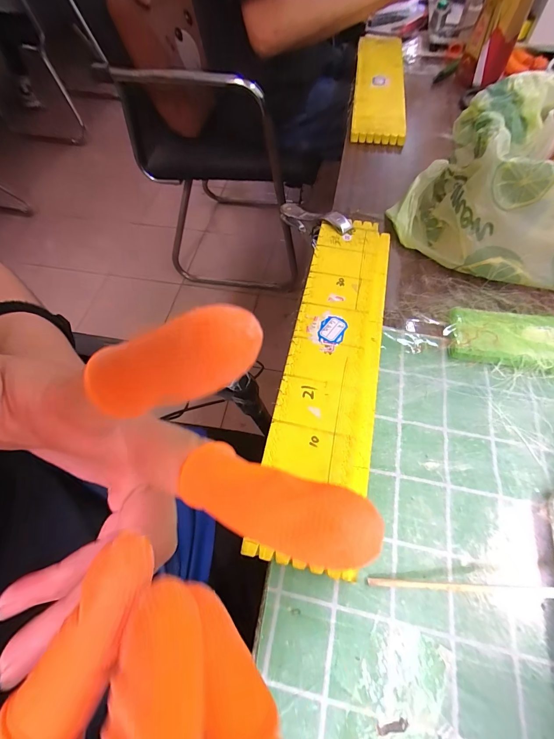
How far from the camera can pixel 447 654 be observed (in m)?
0.21

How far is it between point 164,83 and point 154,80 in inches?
0.78

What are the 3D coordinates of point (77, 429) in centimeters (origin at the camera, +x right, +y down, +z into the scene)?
(-6.7, 2.0, 11.1)

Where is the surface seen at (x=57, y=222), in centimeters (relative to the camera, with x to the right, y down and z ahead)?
(-98.8, -66.3, 148.3)

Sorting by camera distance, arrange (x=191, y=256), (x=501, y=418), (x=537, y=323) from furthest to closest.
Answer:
(x=191, y=256), (x=537, y=323), (x=501, y=418)

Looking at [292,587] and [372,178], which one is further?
[372,178]

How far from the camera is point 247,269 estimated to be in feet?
4.62

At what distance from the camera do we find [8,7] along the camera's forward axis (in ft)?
4.22

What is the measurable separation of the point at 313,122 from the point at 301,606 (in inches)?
36.55

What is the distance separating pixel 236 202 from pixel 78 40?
1.04 meters

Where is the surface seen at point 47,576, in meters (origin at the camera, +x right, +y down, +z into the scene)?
(-0.093, 0.083, 0.133)

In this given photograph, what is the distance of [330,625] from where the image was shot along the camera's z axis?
0.22m

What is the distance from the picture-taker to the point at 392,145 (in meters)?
0.49

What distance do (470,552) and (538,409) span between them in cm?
14.1

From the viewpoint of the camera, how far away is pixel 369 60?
1.936ft

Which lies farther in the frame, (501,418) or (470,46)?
(470,46)

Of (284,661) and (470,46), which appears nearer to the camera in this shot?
(284,661)

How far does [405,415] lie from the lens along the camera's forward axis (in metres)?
0.29

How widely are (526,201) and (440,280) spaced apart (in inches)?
3.77

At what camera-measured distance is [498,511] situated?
0.25 m

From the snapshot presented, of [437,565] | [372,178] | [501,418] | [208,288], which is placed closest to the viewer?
[437,565]

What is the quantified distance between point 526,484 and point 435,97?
2.136 ft

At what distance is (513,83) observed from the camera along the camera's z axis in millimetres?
316
